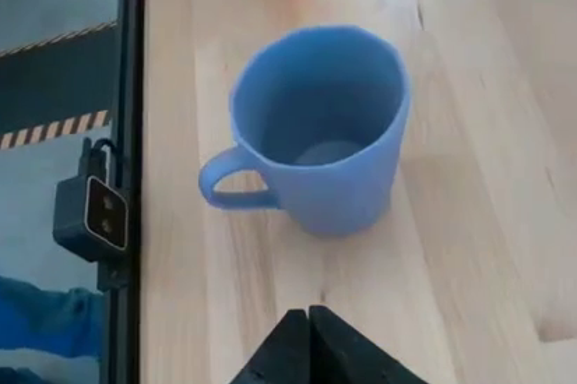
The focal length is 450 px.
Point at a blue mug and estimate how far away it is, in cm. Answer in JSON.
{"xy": [323, 126], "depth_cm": 29.3}
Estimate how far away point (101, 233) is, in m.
0.294
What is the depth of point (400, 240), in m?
0.280
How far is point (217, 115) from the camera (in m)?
0.361
